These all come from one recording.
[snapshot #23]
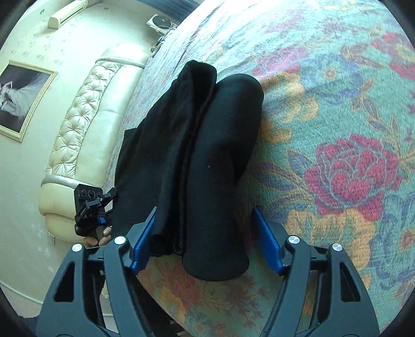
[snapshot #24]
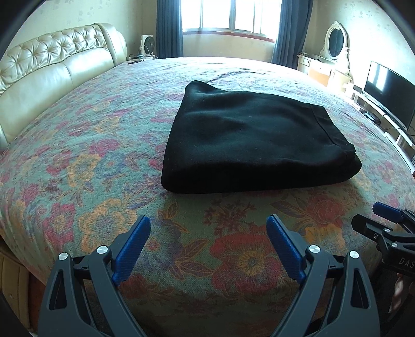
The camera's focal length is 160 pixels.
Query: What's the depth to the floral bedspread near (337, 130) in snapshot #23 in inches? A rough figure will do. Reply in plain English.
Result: Looking through the camera, the floral bedspread near (337, 130) in snapshot #23 is about 3 in away.
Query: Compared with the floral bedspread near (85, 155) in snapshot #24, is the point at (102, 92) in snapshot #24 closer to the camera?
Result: No
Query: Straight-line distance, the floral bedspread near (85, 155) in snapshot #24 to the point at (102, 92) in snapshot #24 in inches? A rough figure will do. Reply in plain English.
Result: The vector from the floral bedspread near (85, 155) in snapshot #24 to the point at (102, 92) in snapshot #24 has a length of 17 in.
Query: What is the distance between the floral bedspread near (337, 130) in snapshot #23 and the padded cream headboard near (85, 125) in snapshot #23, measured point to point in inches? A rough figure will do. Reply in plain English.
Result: The direct distance between the floral bedspread near (337, 130) in snapshot #23 and the padded cream headboard near (85, 125) in snapshot #23 works out to 59 in.
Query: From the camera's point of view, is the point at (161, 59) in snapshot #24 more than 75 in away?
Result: No
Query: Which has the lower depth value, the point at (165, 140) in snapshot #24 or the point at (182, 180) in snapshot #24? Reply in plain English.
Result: Of the point at (165, 140) in snapshot #24 and the point at (182, 180) in snapshot #24, the lower depth value goes to the point at (182, 180) in snapshot #24.
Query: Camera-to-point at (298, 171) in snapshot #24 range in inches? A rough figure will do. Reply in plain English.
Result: The depth of the point at (298, 171) in snapshot #24 is 6 in.
